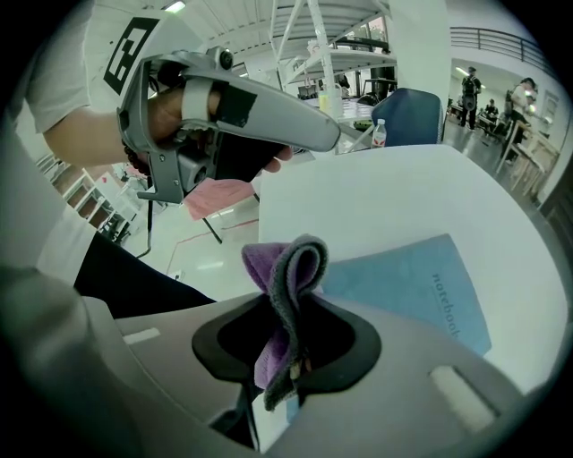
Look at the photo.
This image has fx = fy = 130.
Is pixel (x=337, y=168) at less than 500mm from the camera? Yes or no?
Yes.
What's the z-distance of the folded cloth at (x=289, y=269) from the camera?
95mm.
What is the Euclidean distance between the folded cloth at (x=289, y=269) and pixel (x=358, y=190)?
177mm.
